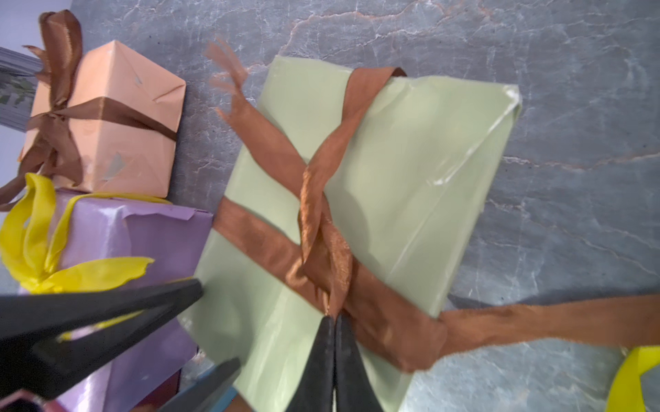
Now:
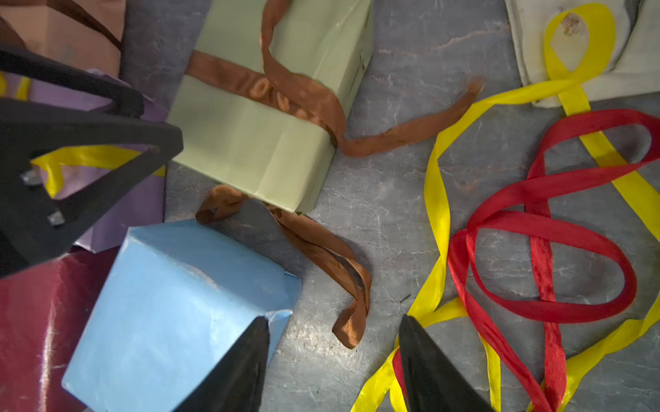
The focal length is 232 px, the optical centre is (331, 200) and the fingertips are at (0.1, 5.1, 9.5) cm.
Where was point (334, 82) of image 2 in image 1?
[426, 294]
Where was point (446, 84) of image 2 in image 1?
[653, 233]
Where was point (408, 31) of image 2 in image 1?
[565, 127]
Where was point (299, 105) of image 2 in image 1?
[353, 317]
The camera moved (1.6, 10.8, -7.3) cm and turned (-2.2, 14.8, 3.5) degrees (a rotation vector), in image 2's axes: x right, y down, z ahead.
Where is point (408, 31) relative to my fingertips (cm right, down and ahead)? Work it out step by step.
In image 1: (565, 127)
Lens distortion: small, but non-square pixels can throw off triangulation
Depth ~ 23.6 cm
Right of the camera ~ 7.9 cm
Down from the camera ~ -16.1 cm
Offset = (right, down, depth) - fingertips = (7.9, -16.1, 23.6) - (0.1, 5.1, 9.5) = (7.8, -21.2, 14.1) cm
Between the fingers? no
